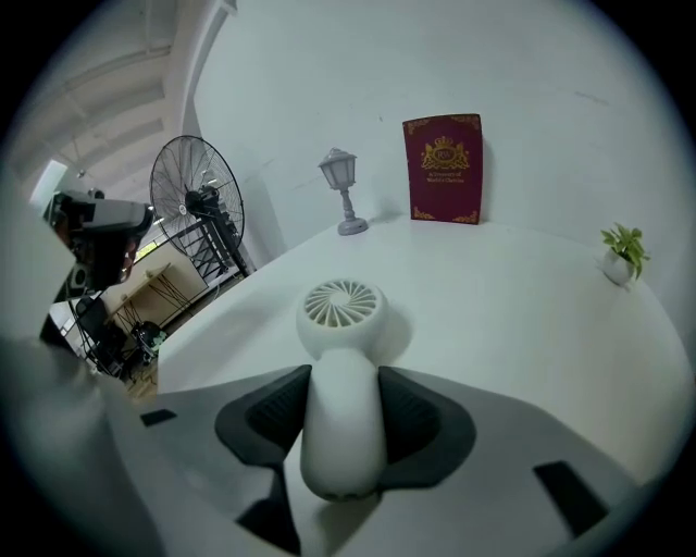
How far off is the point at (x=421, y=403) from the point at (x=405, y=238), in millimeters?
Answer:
Estimated: 280 millimeters.
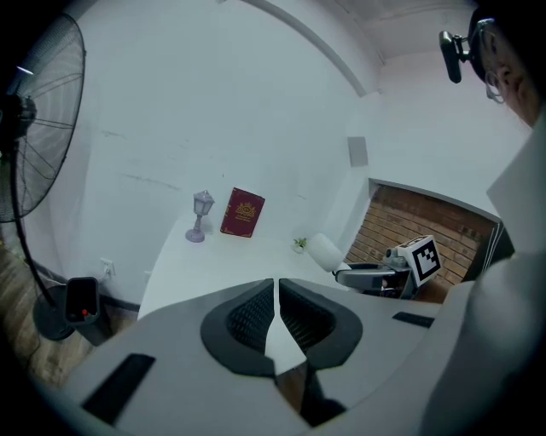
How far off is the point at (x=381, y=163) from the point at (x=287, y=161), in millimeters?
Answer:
Estimated: 732 millimeters.
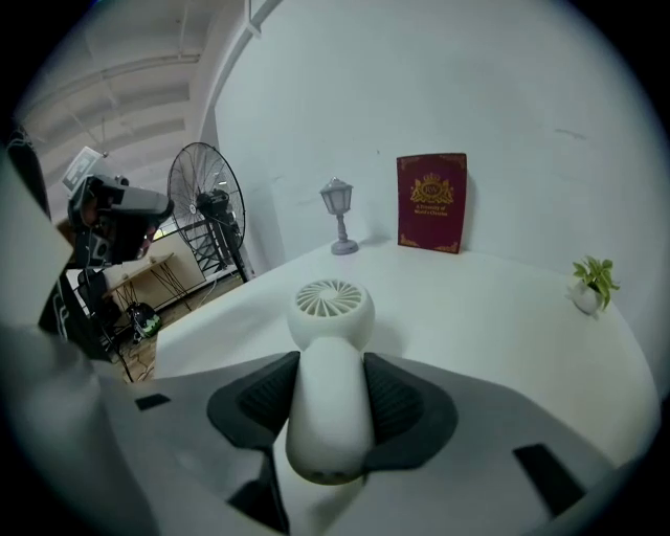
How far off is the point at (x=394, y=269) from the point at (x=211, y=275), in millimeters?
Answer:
Estimated: 2920 millimeters.
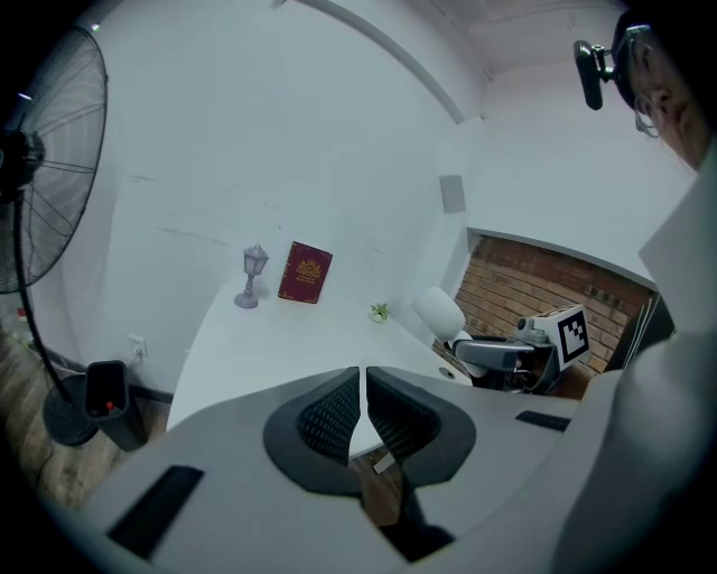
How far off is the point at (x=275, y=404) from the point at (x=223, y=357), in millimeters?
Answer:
Estimated: 320 millimeters.
